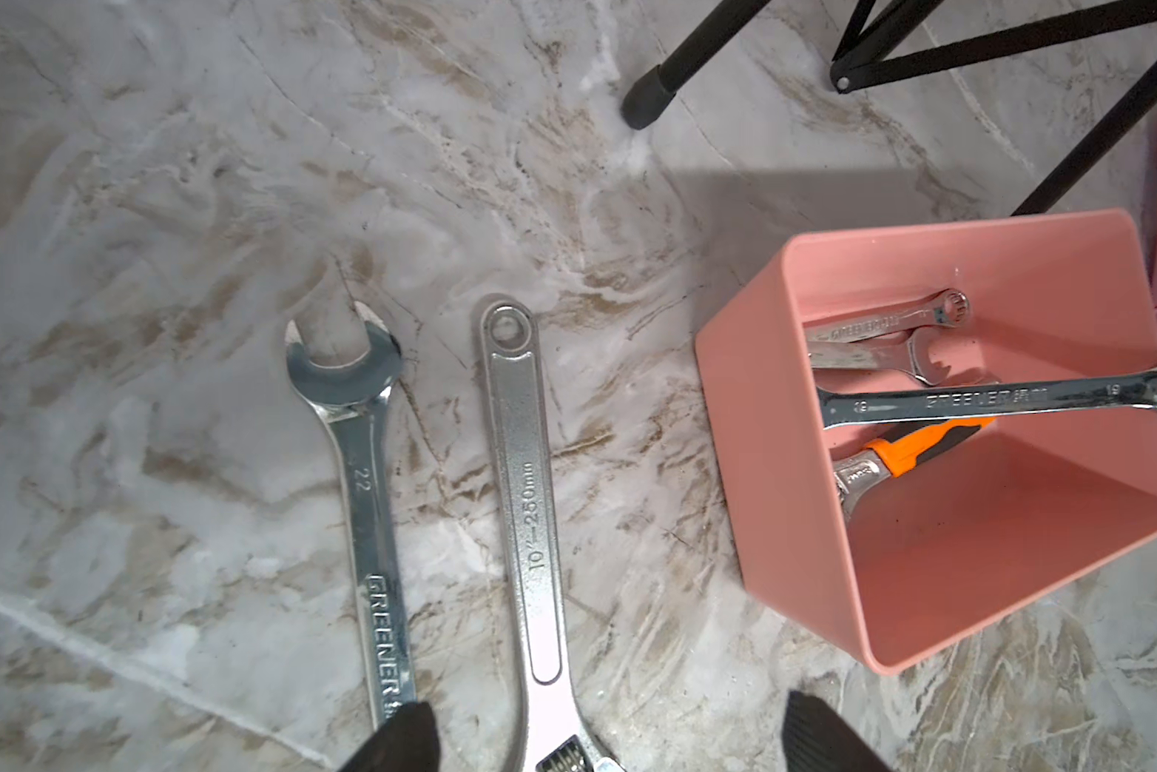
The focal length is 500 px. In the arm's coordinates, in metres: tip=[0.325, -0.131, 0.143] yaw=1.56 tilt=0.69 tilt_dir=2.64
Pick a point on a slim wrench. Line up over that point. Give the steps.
Slim wrench: at (904, 357)
Where the gripper would land: (506, 603)
Error right in the picture: about 0.234 m
Error up in the picture: about 0.122 m
Picture right, in the arm's axes = (cos(yaw), sin(yaw)) = (cos(1.56), sin(1.56)) = (0.011, 1.000)
Picture up, in the arm's axes = (-sin(yaw), cos(yaw)) = (-1.000, 0.011)
Move = error right * picture right + error up * picture up = 0.234 * (0.011, 1.000) + 0.122 * (-1.000, 0.011) = (-0.119, 0.235) m
New position = tip + move = (0.325, -0.131) + (-0.119, 0.235) = (0.206, 0.104) m
Length of the move = sqrt((-0.119)^2 + 0.235^2) = 0.263 m
Lined up to begin with (within 0.02 m)? 0.263 >= 0.02, so no
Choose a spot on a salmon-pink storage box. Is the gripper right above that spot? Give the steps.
Salmon-pink storage box: at (1052, 493)
Where the gripper would land: (506, 603)
Error right in the picture: about 0.311 m
Error up in the picture: about 0.044 m
Picture right, in the arm's axes = (cos(yaw), sin(yaw)) = (cos(1.56), sin(1.56)) = (0.011, 1.000)
Picture up, in the arm's axes = (-sin(yaw), cos(yaw)) = (-1.000, 0.011)
Move = error right * picture right + error up * picture up = 0.311 * (0.011, 1.000) + 0.044 * (-1.000, 0.011) = (-0.041, 0.311) m
New position = tip + move = (0.325, -0.131) + (-0.041, 0.311) = (0.284, 0.180) m
Length of the move = sqrt((-0.041)^2 + 0.311^2) = 0.314 m
Lined up (within 0.02 m)? 0.314 >= 0.02, so no
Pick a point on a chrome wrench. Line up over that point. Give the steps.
Chrome wrench: at (347, 391)
Where the gripper would land: (506, 603)
Error right in the picture: about -0.066 m
Error up in the picture: about 0.082 m
Picture right, in the arm's axes = (cos(yaw), sin(yaw)) = (cos(1.56), sin(1.56)) = (0.011, 1.000)
Picture up, in the arm's axes = (-sin(yaw), cos(yaw)) = (-1.000, 0.011)
Move = error right * picture right + error up * picture up = -0.066 * (0.011, 1.000) + 0.082 * (-1.000, 0.011) = (-0.083, -0.065) m
New position = tip + move = (0.325, -0.131) + (-0.083, -0.065) = (0.242, -0.196) m
Length of the move = sqrt((-0.083)^2 + (-0.065)^2) = 0.105 m
Lined up to begin with (within 0.02 m)? 0.105 >= 0.02, so no
